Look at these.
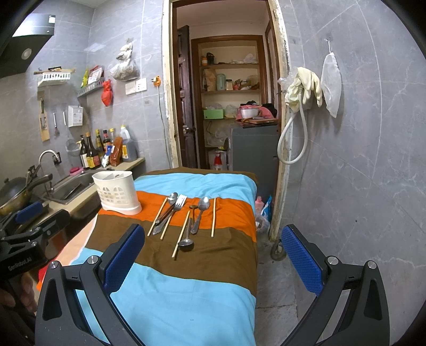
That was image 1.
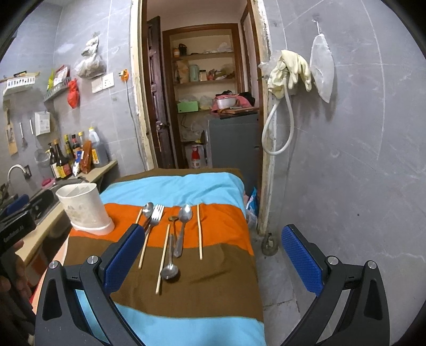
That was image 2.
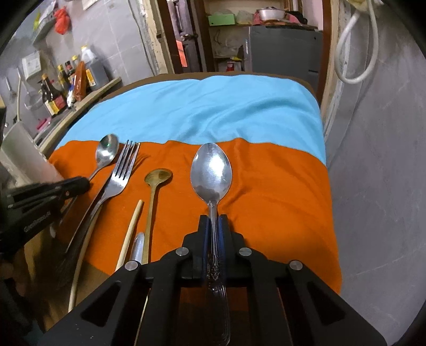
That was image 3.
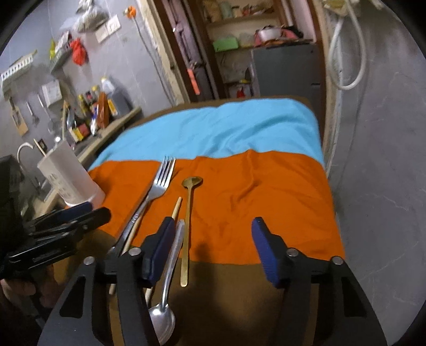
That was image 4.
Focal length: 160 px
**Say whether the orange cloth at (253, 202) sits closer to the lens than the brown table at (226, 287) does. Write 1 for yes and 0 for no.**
0

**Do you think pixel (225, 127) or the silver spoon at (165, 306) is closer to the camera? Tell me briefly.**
The silver spoon at (165, 306) is the nearer one.

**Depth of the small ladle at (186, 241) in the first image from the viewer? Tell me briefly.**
14 inches from the camera.

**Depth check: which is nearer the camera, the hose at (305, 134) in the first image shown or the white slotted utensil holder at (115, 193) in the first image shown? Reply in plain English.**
The white slotted utensil holder, by the look of it.

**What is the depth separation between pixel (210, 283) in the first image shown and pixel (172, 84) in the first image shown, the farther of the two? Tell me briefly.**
By about 25 inches.

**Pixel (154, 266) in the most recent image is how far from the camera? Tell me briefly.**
I'd estimate 3 inches.

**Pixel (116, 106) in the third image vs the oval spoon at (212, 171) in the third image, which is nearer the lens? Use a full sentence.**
The oval spoon at (212, 171) in the third image is closer.

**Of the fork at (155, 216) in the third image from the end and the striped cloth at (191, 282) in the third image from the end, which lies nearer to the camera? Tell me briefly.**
Should be the striped cloth.

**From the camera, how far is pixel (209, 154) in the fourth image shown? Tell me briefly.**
10 inches, roughly.

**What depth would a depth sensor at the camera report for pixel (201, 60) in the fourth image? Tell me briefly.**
Close to 43 inches.

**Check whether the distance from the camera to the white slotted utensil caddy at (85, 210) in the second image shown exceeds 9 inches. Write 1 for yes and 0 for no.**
1

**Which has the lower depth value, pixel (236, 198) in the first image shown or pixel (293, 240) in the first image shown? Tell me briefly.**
Pixel (293, 240) in the first image shown is closer.

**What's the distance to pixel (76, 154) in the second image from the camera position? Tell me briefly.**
Roughly 32 inches.

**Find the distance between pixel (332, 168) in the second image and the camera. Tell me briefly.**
Close to 19 inches.

